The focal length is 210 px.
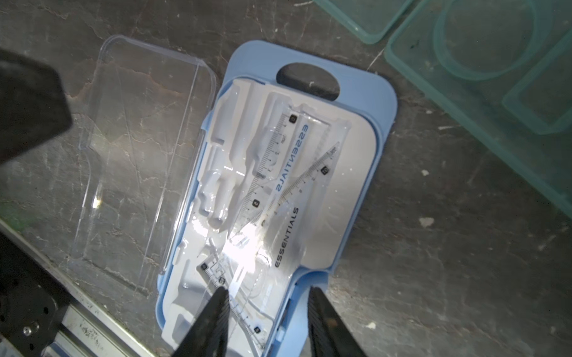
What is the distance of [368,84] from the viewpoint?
0.390 ft

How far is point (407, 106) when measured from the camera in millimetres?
130

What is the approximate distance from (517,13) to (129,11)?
245mm

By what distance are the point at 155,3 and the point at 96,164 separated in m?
0.124

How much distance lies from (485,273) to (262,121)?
155 mm

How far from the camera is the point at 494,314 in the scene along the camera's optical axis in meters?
0.133

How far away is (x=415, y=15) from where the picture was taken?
0.414 feet

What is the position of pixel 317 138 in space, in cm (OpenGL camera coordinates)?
(1.7, 2.1, -11.8)

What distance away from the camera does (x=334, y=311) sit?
78mm

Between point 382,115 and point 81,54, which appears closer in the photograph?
point 382,115

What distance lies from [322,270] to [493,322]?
0.106 m

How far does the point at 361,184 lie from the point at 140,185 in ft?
0.522

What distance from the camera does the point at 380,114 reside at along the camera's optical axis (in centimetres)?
11.9

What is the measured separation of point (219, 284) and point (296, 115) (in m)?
0.111

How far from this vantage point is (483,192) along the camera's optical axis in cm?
12.9

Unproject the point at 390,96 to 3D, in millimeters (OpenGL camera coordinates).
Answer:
(57, 42, -119)

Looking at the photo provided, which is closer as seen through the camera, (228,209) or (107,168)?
(228,209)

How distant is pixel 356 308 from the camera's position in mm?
143

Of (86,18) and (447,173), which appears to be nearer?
(447,173)

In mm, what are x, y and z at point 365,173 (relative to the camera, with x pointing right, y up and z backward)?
(43, 2, -117)

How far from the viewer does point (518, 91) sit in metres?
0.123
